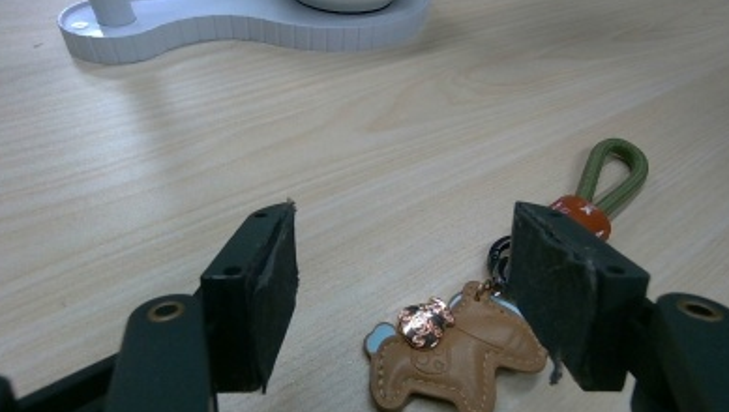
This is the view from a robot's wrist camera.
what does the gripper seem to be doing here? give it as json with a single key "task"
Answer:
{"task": "picking up a keychain"}
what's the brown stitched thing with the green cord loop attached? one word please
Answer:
keychain
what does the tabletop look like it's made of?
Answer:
light wood or wood laminate
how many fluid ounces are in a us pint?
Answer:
there are 16 fluid ounces in a us pint.
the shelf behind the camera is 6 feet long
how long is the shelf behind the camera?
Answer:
6 feet
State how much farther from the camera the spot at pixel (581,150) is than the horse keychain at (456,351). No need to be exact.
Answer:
~87 millimetres
